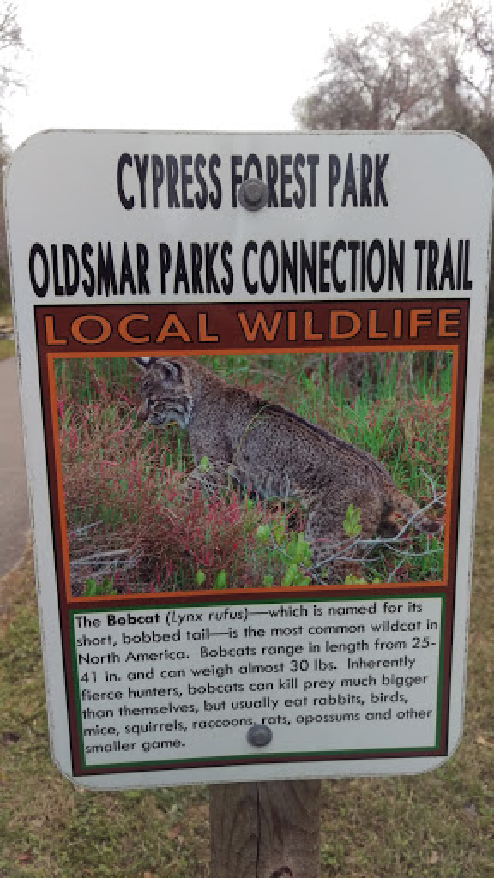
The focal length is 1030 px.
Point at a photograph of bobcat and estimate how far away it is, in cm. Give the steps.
Position in the image: (254, 470)
Opposite edges: (62, 477), (446, 463)
Size in pixels = sqrt((446 - 62)**2 + (477 - 463)**2) = 384 px
Real size ~ 25.5 cm
Depth = focal length * real size / size in pixels = 1030 * 25.5 / 384 = 68.4 cm
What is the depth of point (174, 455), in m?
0.69
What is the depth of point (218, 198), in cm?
63.4
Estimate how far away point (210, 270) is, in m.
0.64
